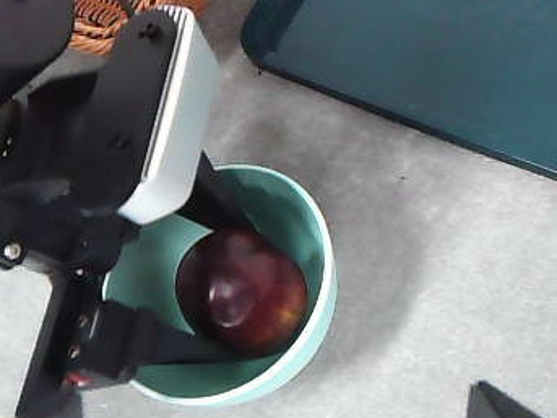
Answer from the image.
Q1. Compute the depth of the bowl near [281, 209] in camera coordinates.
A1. Depth: 14.1 inches.

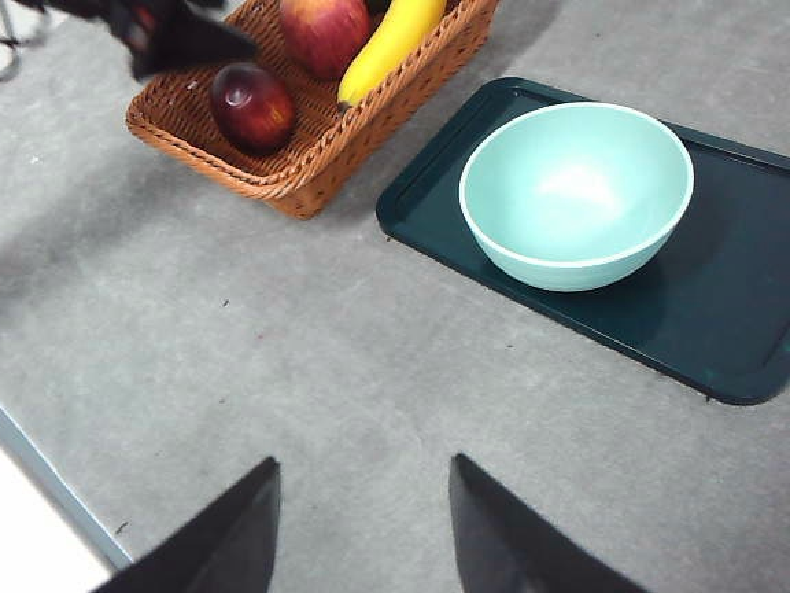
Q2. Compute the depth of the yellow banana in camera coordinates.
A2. Depth: 17.7 inches.

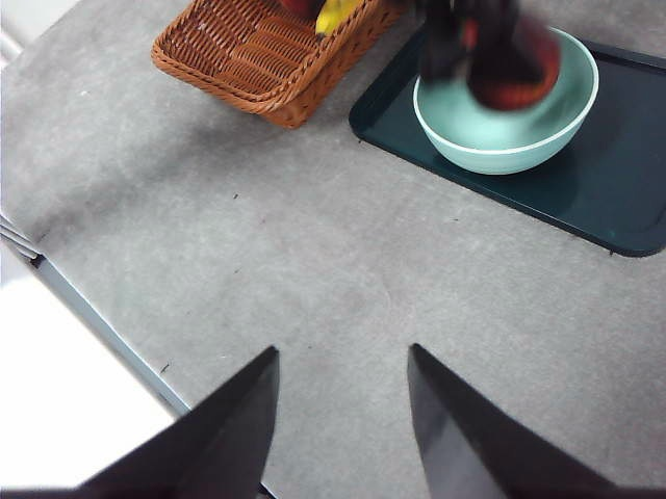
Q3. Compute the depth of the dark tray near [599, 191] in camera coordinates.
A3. Depth: 12.8 inches.

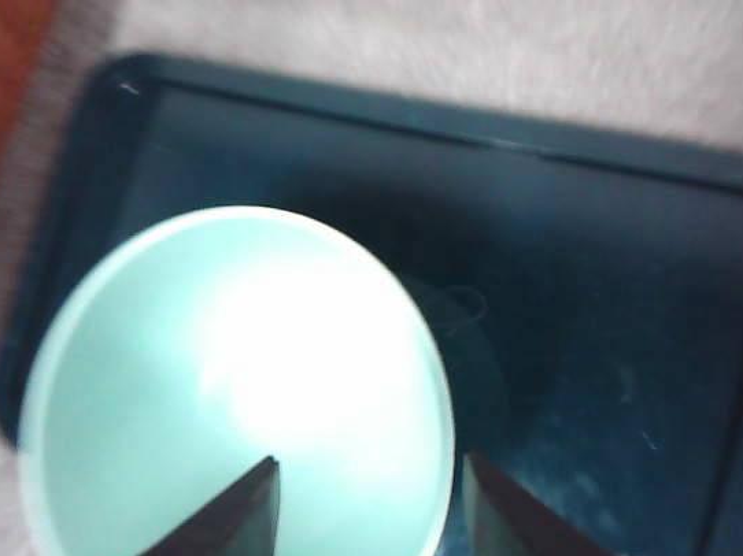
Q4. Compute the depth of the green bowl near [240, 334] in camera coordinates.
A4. Depth: 8.1 inches.

